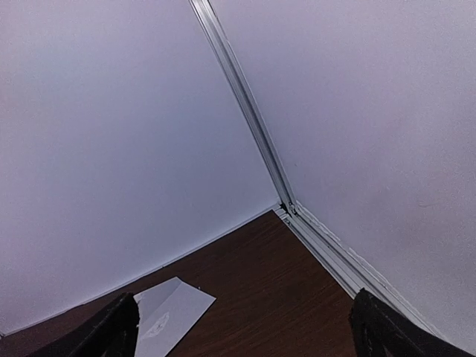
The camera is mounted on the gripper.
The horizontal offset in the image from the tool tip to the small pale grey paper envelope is 13.7 centimeters left.
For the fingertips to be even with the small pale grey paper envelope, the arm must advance 23.9 centimeters.
